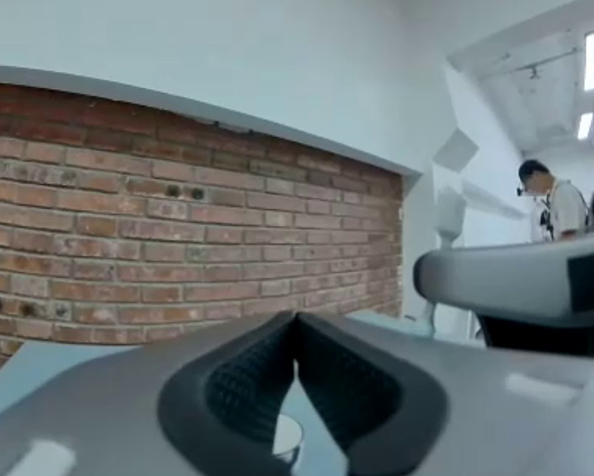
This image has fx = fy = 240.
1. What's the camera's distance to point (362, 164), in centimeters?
Its depth is about 103.6 centimeters.
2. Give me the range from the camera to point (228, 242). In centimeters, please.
I'd estimate 70.0 centimeters.
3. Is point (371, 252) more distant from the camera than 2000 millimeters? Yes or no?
no
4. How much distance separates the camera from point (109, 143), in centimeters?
Approximately 49.4 centimeters.
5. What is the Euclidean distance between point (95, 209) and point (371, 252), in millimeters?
I'd say 1033 millimeters.
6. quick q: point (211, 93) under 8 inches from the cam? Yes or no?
no
